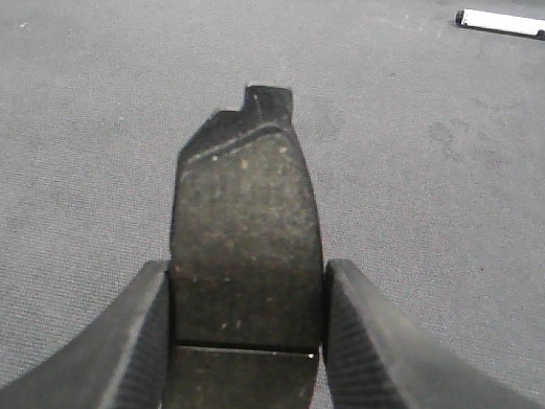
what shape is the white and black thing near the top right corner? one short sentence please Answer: it's long and thin, like a stick or a marker pen.
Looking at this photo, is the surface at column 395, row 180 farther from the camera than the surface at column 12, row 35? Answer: No.
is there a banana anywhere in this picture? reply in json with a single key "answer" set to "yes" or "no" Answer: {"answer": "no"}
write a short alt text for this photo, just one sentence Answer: a dark bottle-shaped object between two black gripper fingers, above a dark grey surface with a white and black pen-like item in the far corner.
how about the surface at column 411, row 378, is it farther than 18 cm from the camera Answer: No.
